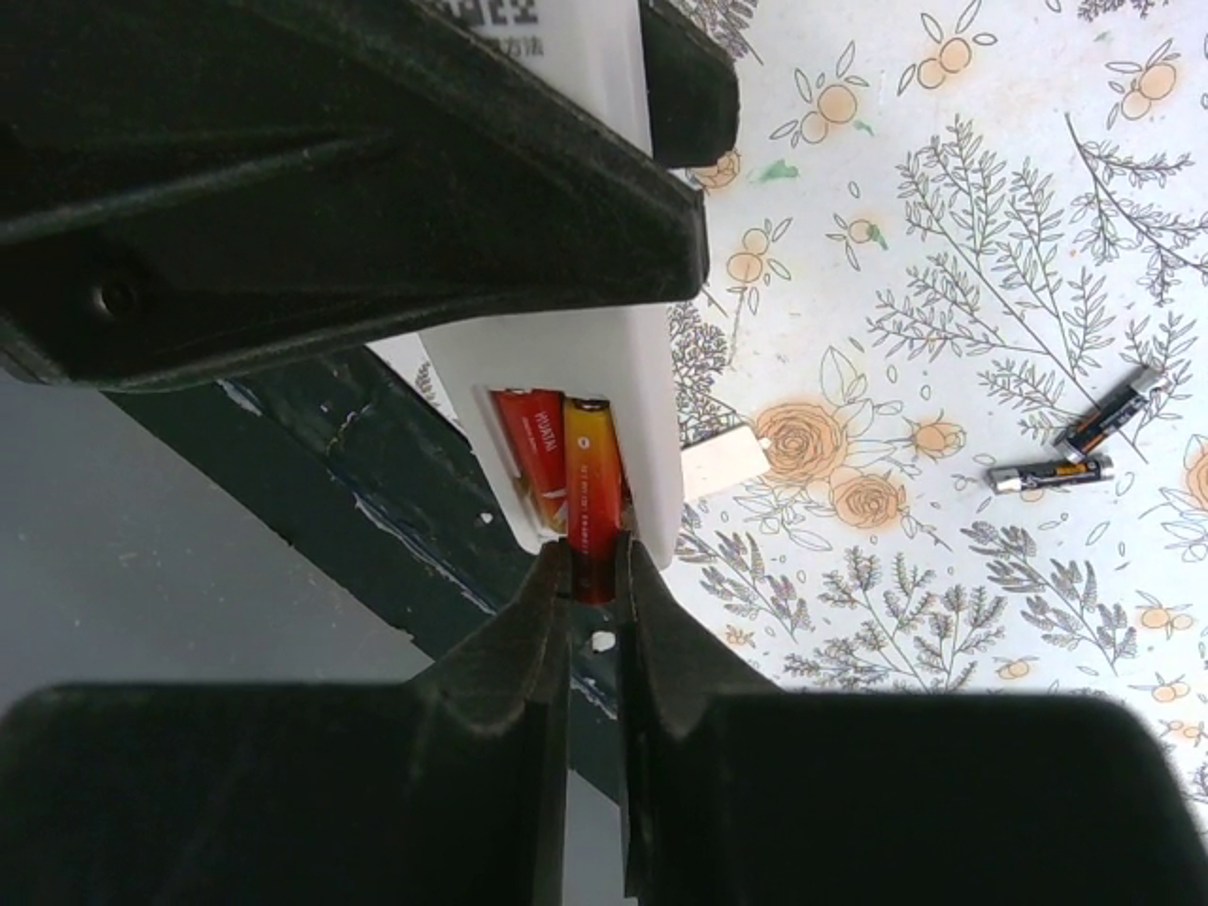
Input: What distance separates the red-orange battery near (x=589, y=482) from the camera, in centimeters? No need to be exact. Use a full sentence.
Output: Relative to the camera, the red-orange battery near (x=589, y=482) sits at a depth of 13 centimeters.
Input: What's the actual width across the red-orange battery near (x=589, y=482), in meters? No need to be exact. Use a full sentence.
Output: The real-world width of the red-orange battery near (x=589, y=482) is close to 0.01 meters.
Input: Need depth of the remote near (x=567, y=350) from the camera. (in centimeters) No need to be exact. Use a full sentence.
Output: Along the camera's viewing axis, the remote near (x=567, y=350) is 11 centimeters out.
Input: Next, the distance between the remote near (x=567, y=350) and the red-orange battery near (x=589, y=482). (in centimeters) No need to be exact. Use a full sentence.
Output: Measured point to point, the remote near (x=567, y=350) and the red-orange battery near (x=589, y=482) are 3 centimeters apart.
